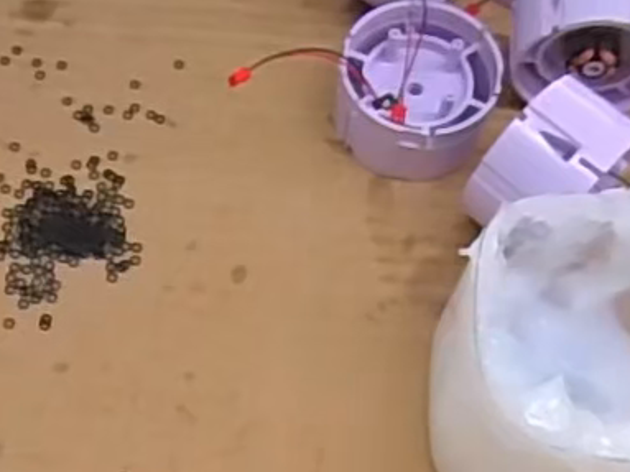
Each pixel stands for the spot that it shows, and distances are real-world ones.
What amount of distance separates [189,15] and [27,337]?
11.9cm

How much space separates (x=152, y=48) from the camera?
31.3 centimetres

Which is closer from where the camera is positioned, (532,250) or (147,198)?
(532,250)

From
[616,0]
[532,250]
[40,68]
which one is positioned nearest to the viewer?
[532,250]

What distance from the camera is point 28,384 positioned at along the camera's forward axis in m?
0.26

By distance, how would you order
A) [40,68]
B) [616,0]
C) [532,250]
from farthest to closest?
[40,68] > [616,0] > [532,250]

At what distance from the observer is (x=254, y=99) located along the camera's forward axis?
0.31 metres

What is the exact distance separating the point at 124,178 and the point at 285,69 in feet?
0.20

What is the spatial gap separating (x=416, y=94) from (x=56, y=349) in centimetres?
12.8

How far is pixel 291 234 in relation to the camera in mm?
289

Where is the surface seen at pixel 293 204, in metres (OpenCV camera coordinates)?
(-0.007, -0.009, 0.293)

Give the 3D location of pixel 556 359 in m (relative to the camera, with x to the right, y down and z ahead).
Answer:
(0.063, 0.032, 0.260)

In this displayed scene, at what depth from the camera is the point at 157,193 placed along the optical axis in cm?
29.0

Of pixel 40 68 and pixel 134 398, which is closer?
pixel 134 398

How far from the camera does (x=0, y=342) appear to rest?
10.48 inches

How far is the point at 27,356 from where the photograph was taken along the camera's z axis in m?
0.27

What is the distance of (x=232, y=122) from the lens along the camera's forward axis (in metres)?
0.30

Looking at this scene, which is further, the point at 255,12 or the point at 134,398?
the point at 255,12

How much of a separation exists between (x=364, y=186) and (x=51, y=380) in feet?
0.35

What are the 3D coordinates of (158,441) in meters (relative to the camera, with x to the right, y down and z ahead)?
(-0.041, 0.054, 0.257)

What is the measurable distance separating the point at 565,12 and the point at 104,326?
15.4 centimetres

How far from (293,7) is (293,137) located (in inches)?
1.94

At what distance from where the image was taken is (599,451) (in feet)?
0.64
